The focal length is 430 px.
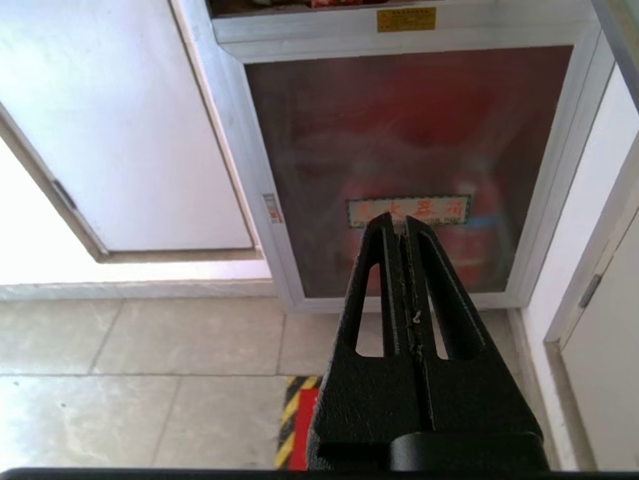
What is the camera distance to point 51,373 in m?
1.397

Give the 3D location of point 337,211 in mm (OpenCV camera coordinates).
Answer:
(42, -63, 956)

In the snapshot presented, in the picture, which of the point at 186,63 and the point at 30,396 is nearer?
the point at 186,63

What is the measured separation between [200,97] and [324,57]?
424 millimetres

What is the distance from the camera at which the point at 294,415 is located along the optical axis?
1194 mm

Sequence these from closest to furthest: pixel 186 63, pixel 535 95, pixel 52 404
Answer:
1. pixel 535 95
2. pixel 186 63
3. pixel 52 404

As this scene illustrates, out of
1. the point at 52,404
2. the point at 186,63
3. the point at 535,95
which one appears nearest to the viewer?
the point at 535,95

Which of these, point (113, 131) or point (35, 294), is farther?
point (35, 294)

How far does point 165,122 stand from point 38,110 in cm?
30.2

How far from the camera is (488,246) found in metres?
0.984

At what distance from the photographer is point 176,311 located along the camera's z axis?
1499 mm

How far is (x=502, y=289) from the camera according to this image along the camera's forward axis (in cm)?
109.4

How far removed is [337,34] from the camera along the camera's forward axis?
68.3 cm

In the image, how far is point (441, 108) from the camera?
751 mm

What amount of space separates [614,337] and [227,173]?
96.2cm

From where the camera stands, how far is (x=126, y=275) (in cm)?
149.5

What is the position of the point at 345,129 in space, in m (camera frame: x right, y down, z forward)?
(0.050, -0.208, 0.805)

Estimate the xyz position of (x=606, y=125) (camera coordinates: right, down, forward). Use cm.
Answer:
(48.5, -19.4, 68.2)

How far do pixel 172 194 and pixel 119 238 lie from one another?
288mm

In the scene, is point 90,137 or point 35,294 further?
point 35,294

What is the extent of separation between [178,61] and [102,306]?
3.131 feet

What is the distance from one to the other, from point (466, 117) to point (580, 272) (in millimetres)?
368

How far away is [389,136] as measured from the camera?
31.63 inches
